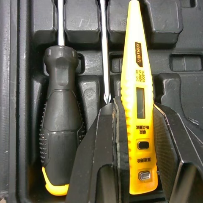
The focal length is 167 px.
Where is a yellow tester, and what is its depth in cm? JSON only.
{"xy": [135, 63], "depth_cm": 9.6}
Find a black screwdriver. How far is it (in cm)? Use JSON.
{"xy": [59, 114], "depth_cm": 9.4}
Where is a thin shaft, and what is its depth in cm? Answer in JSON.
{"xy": [102, 50], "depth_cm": 11.2}
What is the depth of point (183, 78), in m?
0.12
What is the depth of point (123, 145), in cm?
6.5
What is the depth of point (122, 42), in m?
0.11
